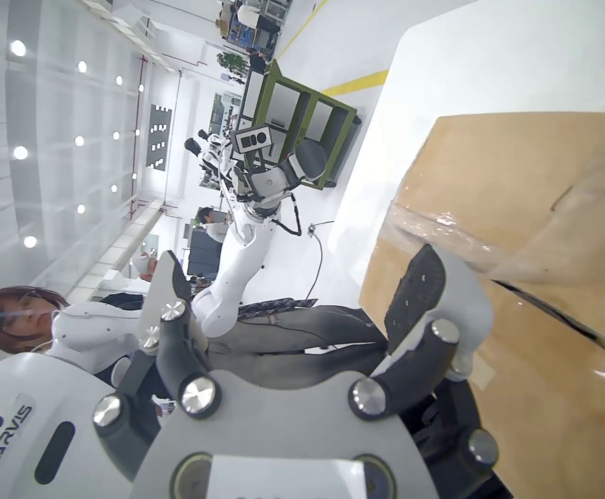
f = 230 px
[request] How far away does point [448, 19] sit from the point where this was shot? [cm]
[reply] around 37 cm
[request] Point [467, 116] or point [277, 247]: which one is nearer the camera?
[reply] point [467, 116]
[request] the depth at point [505, 130]? [cm]
[reply] around 16 cm
[request] how about point [60, 230], is it farther than 800 cm from the camera
True or false?
[reply] false
[request] how far apart point [194, 56] and point [60, 230]
[cm]
[reply] around 487 cm
[request] What's the distance to point [194, 56] from the camera position? [cm]
[reply] around 516 cm
